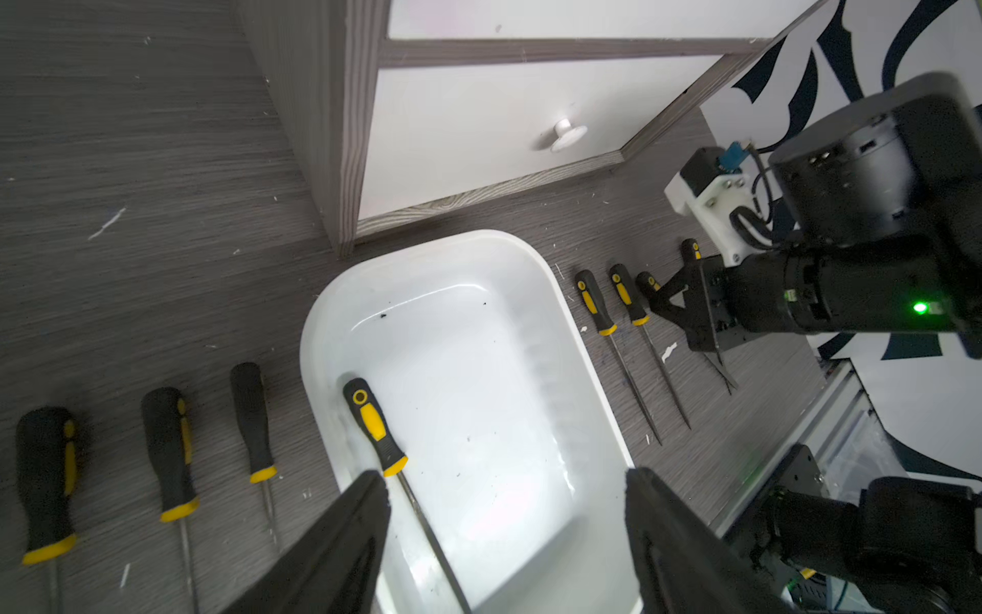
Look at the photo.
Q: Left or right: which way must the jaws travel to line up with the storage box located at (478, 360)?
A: Easy: left.
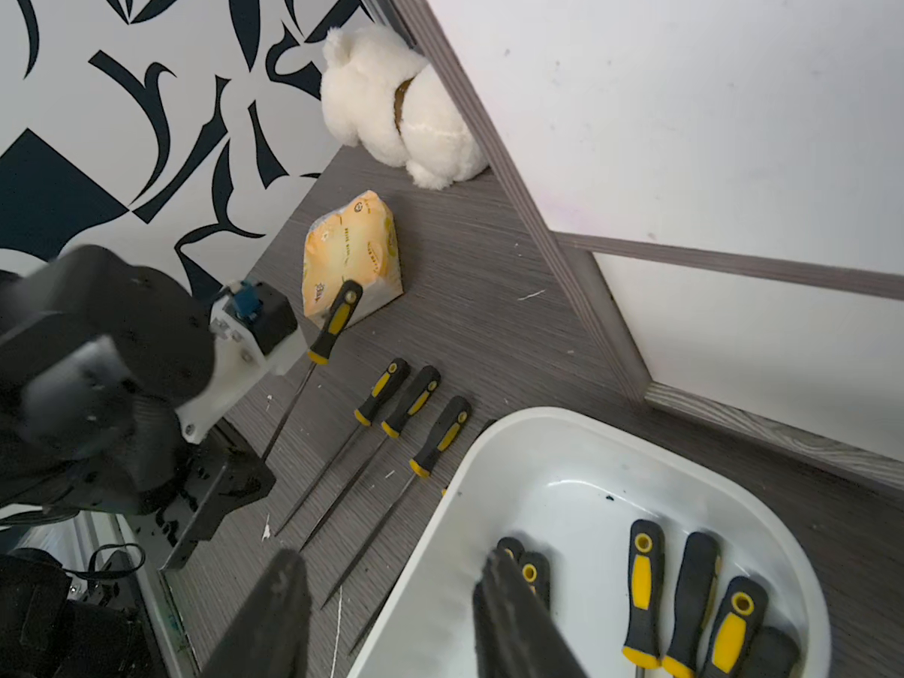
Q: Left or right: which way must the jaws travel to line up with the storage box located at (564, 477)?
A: Easy: right.
